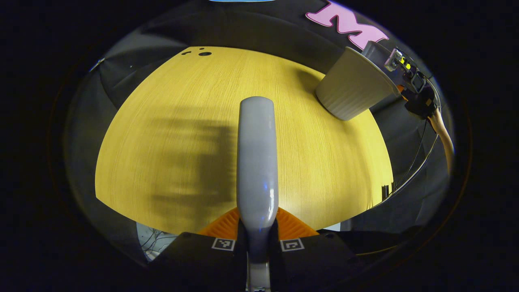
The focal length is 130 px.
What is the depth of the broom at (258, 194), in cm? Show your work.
True span: about 3.5 cm
Edges: (236, 194), (278, 194)
Span in pixels = 278 - 236 = 42 px
Depth = focal length * true span / span in pixels = 130 * 3.5 / 42 = 10.8 cm
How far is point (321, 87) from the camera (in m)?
0.335
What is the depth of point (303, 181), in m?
0.236
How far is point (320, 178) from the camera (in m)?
0.250
